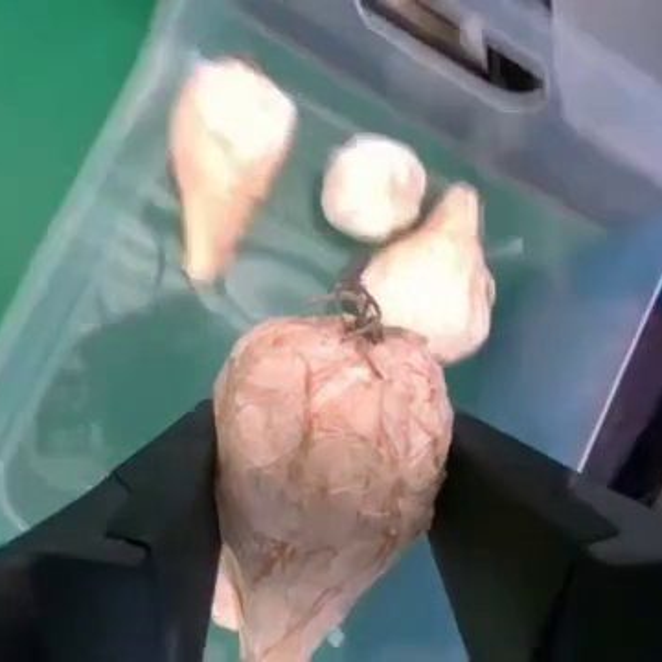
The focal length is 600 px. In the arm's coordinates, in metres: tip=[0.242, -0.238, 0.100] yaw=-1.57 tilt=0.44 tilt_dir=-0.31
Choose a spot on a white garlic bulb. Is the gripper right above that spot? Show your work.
White garlic bulb: at (330, 458)
Going straight down, the gripper lands at: (307, 430)
Offset right in the picture: about -0.004 m
Offset up in the picture: about -0.001 m
Picture right, in the arm's axes = (cos(yaw), sin(yaw)) = (cos(-1.57), sin(-1.57)) = (0.001, -1.000)
Picture up, in the arm's axes = (-sin(yaw), cos(yaw)) = (1.000, 0.001)
Move = offset right * picture right + offset up * picture up = -0.004 * (0.001, -1.000) + (-0.001) * (1.000, 0.001) = (-0.001, 0.004) m
Target = tip + move = (0.242, -0.238) + (-0.001, 0.004) = (0.241, -0.234) m
Distance to move = sqrt((-0.001)^2 + 0.004^2) = 0.004 m
Lined up (within 0.02 m)? 0.004 < 0.02, so yes
